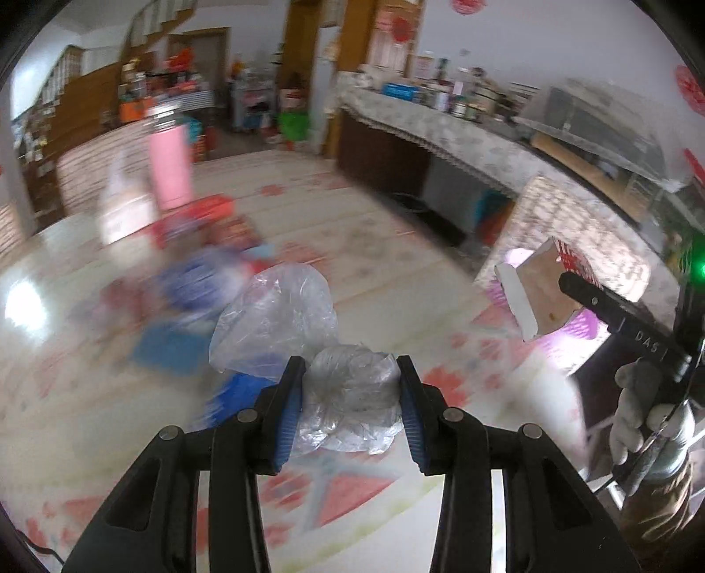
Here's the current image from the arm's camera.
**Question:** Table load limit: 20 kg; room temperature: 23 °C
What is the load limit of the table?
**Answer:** 20 kg

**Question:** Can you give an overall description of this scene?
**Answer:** A black two-fingered gripper is holding a crumpled clear plastic bag over a long table with a red floral pattern. Blurry items, including a pink cylindrical container, sit further along the table, and a cluttered counter and a staircase are in the background. On the right, a gloved hand is by another black device, near a small box.

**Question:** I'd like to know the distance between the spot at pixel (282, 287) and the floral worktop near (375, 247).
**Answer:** 24.8 centimeters

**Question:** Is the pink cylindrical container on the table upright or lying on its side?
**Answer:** The pink container is standing upright.

